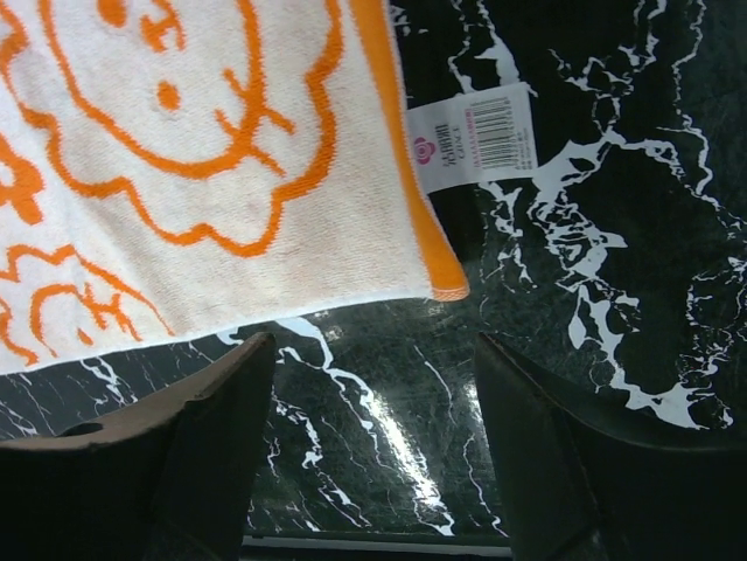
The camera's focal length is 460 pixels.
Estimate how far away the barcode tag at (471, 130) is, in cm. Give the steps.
Physical span ≈ 3.0 cm
Opposite edges: (466, 95), (480, 181)
Span in the image = √((480 - 466)² + (181 - 95)²) = 87 px
Distance = focal length · physical span / span in the image = 460 · 3.0 / 87 = 15.9 cm
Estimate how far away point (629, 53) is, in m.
0.132
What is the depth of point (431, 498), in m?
0.273
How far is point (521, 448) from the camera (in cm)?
9.9
